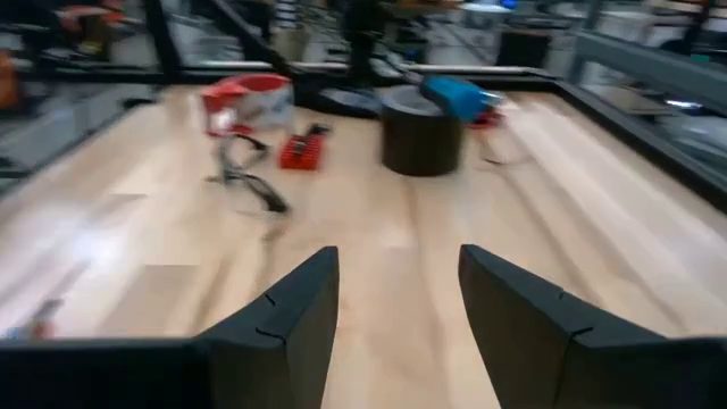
I want to know how far the spot at (394,225) is from the camera.
Options: 0.324 m | 0.155 m | 0.074 m | 0.678 m
-> 0.324 m
Which of the spot at (403,80) and the spot at (448,280) is at the greater distance from the camera?
Options: the spot at (403,80) | the spot at (448,280)
-> the spot at (403,80)
Please verify whether the lens is less than 0.6 m from the spot at (451,151).
Options: No | Yes
-> Yes
Estimate depth: the spot at (419,289).
Options: 0.125 m | 0.265 m
-> 0.265 m
What's the range from the camera to the spot at (241,103)?
Options: 1.862 m | 0.254 m | 0.958 m | 0.493 m
-> 0.493 m
Work out how far the spot at (278,108) is from the camera's viewpoint.
Options: 1.006 m | 0.508 m | 1.992 m | 0.257 m
-> 0.508 m
Based on this photo, what's the distance between the spot at (448,280) and the spot at (278,108)?
Options: 0.350 m | 0.765 m
-> 0.350 m
Find the distance between the spot at (394,225) and the spot at (419,289).
Options: 0.106 m | 0.074 m
-> 0.074 m
